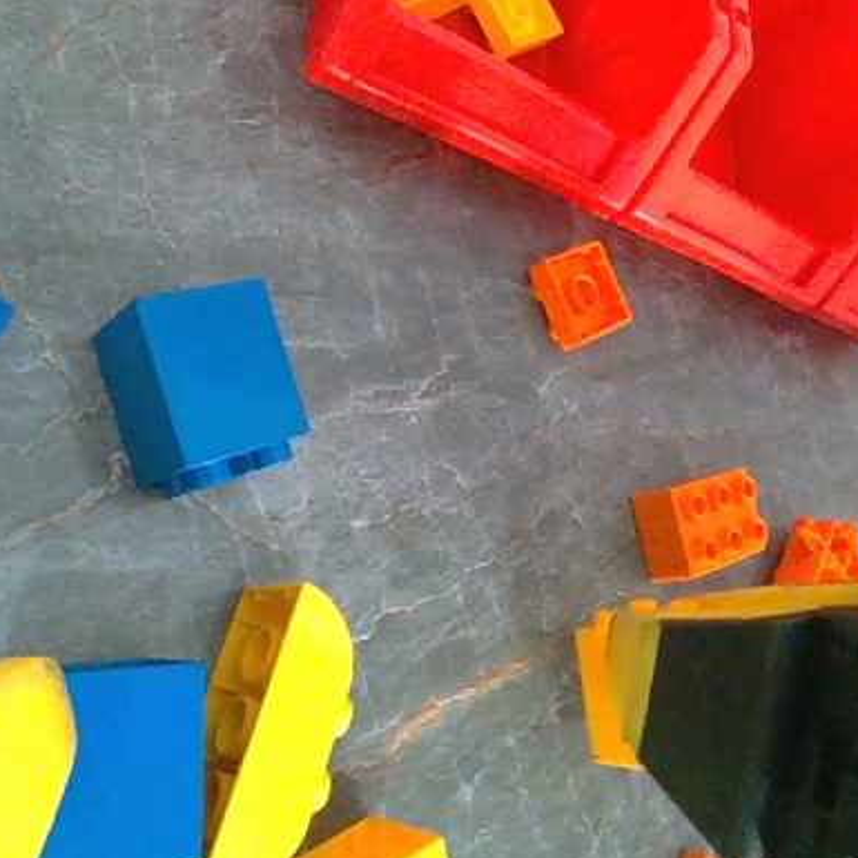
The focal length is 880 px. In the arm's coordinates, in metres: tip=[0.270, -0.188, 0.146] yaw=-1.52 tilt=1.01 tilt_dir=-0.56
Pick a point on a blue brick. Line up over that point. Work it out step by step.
Blue brick: at (128, 823)
Going straight down, the gripper lands at: (136, 685)
Gap right in the image ≈ 0.002 m
Gap up in the image ≈ -0.025 m
Image right, in the arm's axes = (cos(yaw), sin(yaw)) = (cos(-1.52), sin(-1.52)) = (0.051, -0.999)
Image up, in the arm's axes = (-sin(yaw), cos(yaw)) = (0.999, 0.051)
Move = gap right × image right + gap up × image up = 0.002 × (0.051, -0.999) + (-0.025) × (0.999, 0.051) = (-0.025, -0.003) m
Goal = tip + move = (0.270, -0.188) + (-0.025, -0.003) = (0.245, -0.191) m
Distance to move = √((-0.025)² + (-0.003)²) = 0.025 m
Lined up already (within 0.02 m)? 0.025 ≥ 0.02, so no
